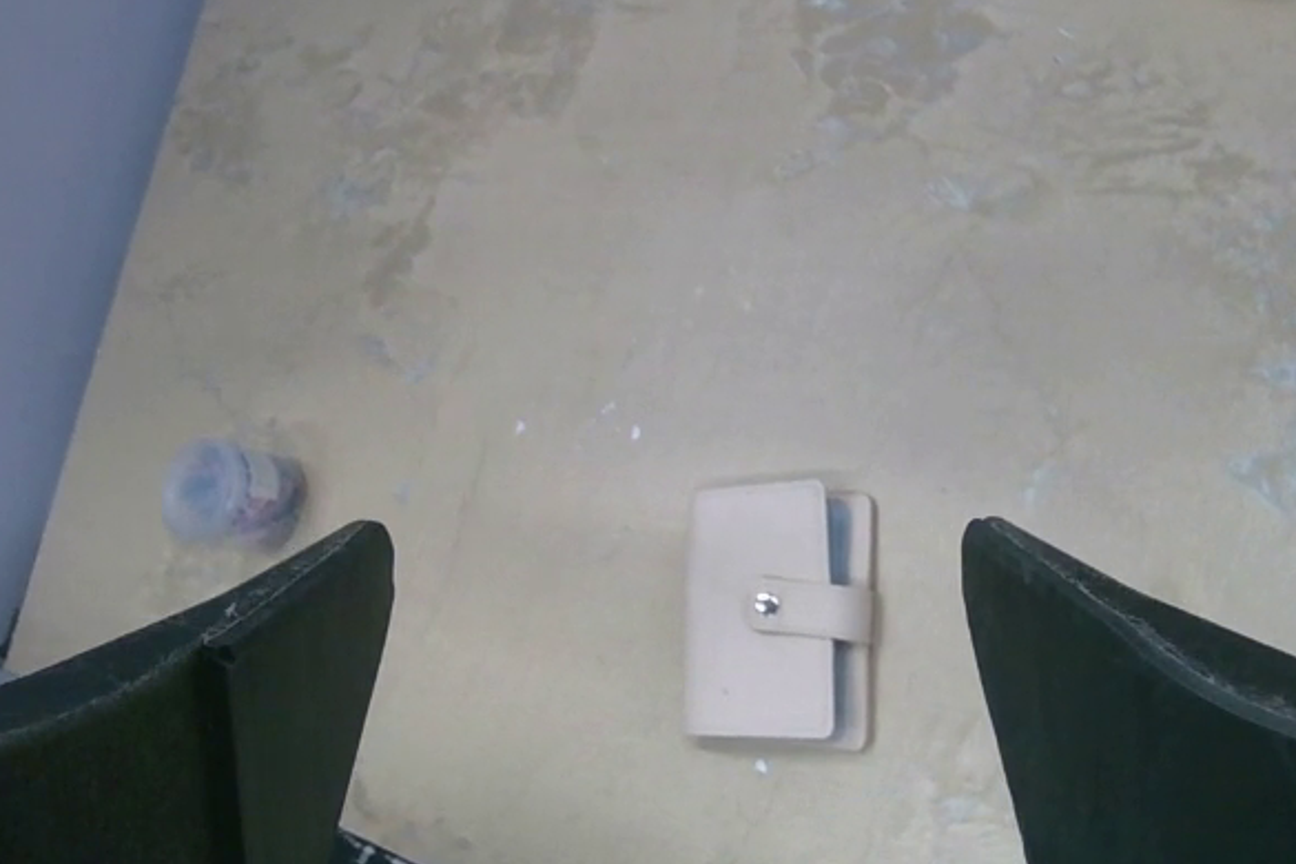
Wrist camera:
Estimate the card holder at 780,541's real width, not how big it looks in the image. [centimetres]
8.0 centimetres.
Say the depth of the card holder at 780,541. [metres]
0.406 metres.
